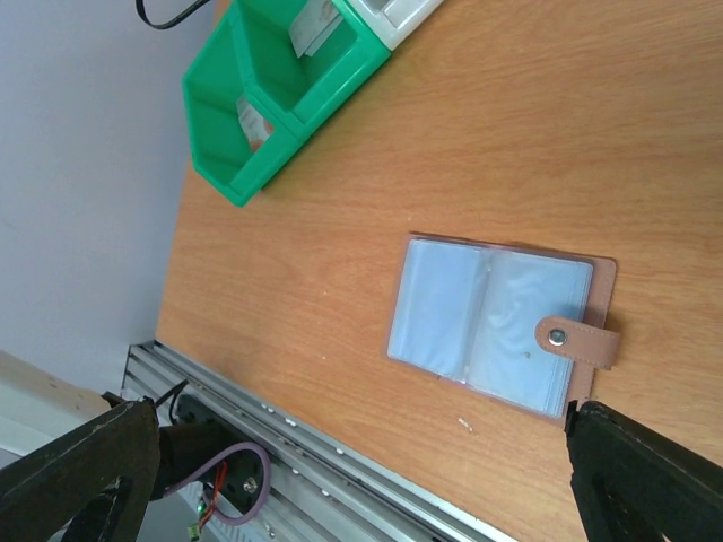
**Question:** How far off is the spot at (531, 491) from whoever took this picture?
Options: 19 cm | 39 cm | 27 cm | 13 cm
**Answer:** 27 cm

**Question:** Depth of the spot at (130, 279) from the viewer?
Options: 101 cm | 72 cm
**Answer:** 72 cm

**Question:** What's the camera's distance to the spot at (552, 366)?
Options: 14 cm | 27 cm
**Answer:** 27 cm

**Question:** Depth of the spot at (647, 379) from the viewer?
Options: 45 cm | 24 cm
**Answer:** 24 cm

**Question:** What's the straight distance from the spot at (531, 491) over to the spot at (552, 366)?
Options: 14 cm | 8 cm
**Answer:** 8 cm

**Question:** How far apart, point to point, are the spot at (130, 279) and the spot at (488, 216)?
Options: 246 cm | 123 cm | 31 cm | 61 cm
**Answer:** 61 cm

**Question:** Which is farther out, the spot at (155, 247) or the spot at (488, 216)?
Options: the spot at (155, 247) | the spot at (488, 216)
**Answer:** the spot at (155, 247)

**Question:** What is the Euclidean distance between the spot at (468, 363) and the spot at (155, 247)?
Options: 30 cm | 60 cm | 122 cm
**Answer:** 60 cm

